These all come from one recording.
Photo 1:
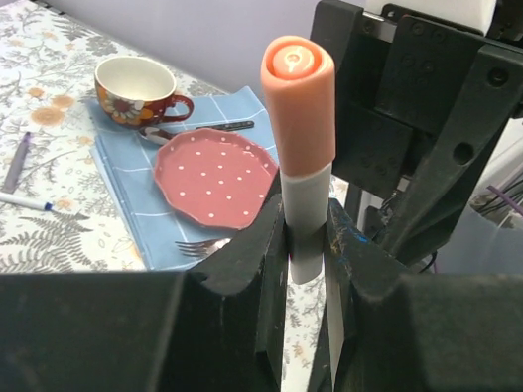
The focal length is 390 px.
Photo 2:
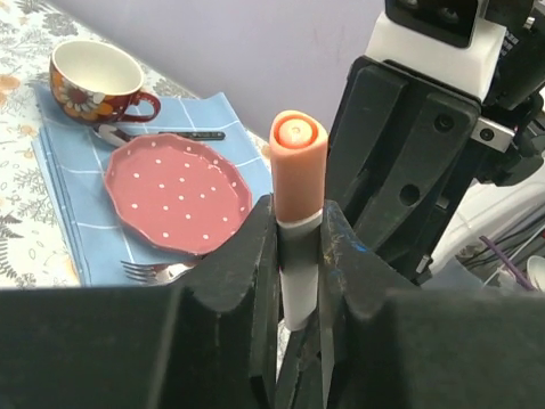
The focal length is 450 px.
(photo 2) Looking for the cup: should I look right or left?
left

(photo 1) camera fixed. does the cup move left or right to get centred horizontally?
right

